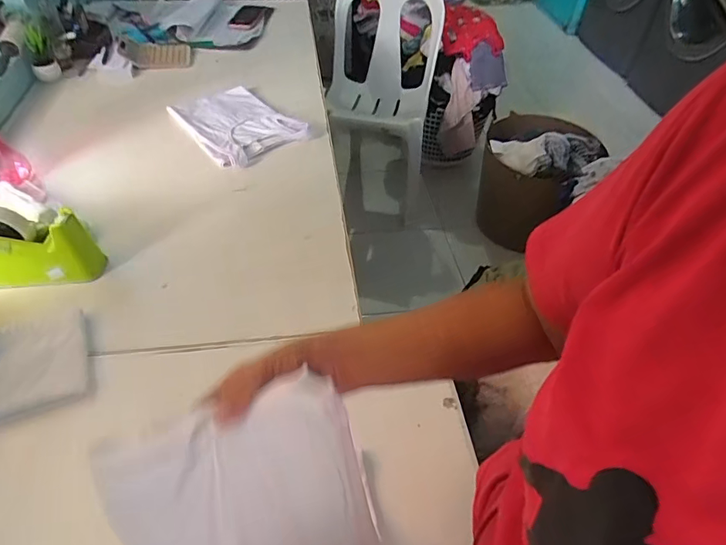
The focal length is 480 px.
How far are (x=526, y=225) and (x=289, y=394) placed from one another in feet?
5.600

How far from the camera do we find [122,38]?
4.528 ft

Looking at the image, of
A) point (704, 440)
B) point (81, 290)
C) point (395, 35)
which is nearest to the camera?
point (704, 440)

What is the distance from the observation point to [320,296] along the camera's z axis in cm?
87.6

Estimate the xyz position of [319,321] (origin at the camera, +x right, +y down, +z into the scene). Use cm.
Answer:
(-7.9, 8.9, 88.3)

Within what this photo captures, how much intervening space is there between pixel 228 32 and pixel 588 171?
1.054 meters

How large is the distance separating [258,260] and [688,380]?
72.2 centimetres

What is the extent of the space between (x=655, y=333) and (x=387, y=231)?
1523 millimetres

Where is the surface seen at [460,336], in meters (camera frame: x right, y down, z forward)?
(0.081, 0.052, 0.398)

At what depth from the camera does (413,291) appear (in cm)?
177.8

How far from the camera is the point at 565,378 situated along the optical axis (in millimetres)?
272

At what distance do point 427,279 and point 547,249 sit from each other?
144.0cm

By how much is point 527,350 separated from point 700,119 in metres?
0.230

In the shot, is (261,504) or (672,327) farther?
(261,504)

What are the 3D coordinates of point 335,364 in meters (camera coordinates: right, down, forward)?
(-0.022, 0.073, 0.386)

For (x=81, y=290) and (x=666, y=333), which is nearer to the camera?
(x=666, y=333)

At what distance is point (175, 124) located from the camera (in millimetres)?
995

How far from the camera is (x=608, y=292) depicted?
10.27 inches

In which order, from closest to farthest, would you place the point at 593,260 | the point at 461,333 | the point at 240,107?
the point at 593,260 < the point at 461,333 < the point at 240,107

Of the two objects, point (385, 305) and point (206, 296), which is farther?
point (385, 305)

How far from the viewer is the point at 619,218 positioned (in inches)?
10.86

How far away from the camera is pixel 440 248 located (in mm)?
1773

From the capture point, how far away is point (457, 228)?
70.17 inches
